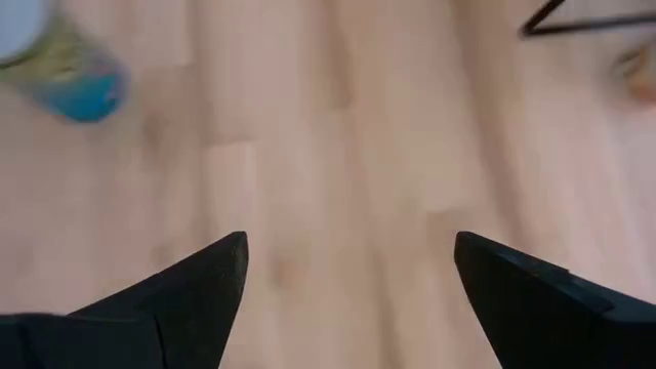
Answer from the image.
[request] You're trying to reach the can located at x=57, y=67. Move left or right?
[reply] left
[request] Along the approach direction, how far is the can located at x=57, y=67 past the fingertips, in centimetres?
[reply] 12.9
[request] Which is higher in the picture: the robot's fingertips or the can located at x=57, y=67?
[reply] the can located at x=57, y=67
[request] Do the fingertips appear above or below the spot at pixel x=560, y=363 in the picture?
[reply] above
